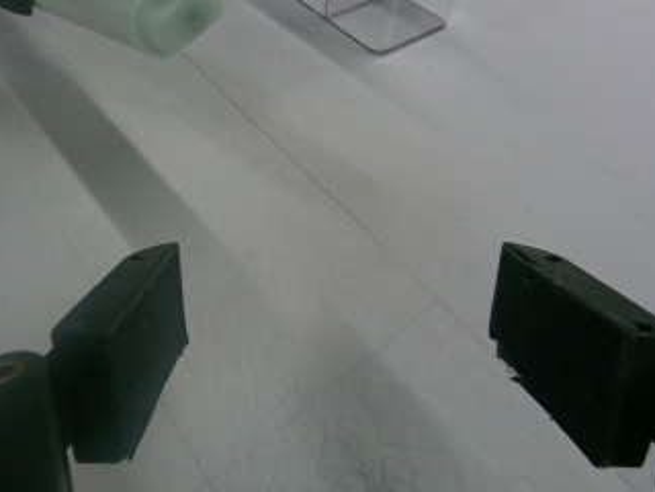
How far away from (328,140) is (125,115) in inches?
3.64

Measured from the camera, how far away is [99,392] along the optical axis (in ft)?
0.208

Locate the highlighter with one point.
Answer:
(146,21)

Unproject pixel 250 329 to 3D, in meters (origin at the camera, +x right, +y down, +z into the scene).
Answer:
(-0.026, 0.027, 0.146)

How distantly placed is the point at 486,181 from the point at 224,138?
0.114 metres

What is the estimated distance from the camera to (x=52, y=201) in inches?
6.51

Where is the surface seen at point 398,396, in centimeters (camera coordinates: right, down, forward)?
(2.2, 4.6, 13.9)

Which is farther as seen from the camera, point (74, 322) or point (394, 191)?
point (394, 191)

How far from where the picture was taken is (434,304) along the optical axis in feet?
0.518

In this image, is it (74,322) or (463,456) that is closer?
(74,322)

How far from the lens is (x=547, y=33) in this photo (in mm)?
261

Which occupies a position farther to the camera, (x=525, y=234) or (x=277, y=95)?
(x=277, y=95)

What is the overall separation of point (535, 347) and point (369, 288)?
77 millimetres

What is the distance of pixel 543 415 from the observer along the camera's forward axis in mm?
140

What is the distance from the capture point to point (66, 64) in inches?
8.33

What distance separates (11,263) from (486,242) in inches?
6.87

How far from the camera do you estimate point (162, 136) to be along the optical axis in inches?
7.51

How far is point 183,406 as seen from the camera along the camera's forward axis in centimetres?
13.0
